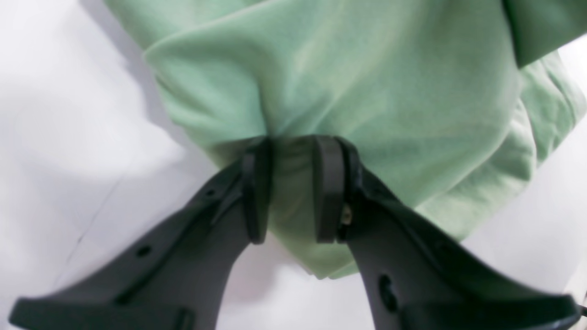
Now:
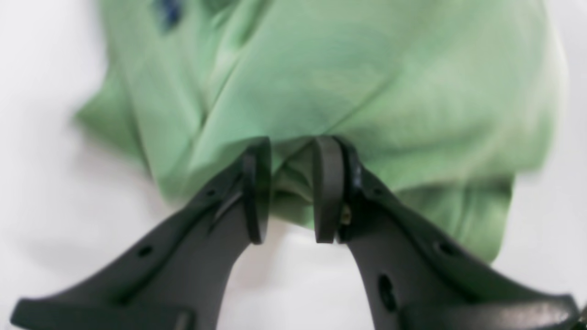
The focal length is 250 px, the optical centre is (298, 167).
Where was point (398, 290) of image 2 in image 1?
on the gripper
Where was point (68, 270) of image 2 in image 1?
out of view
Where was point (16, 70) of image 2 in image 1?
out of view
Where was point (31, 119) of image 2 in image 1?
out of view
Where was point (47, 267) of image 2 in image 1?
out of view
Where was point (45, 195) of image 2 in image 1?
out of view
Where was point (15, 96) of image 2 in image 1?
out of view
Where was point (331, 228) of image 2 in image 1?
on the gripper
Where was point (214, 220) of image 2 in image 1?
on the gripper
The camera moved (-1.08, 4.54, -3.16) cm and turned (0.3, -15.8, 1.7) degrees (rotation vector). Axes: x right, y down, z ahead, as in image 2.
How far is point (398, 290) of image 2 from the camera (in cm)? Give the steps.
Same point in image 1: it moves with the camera, so can't triangulate
Depth by eye ≈ 6.8 cm
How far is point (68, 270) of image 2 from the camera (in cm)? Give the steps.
Same point in image 1: out of view, so can't triangulate
Depth by eye ≈ 14.2 cm
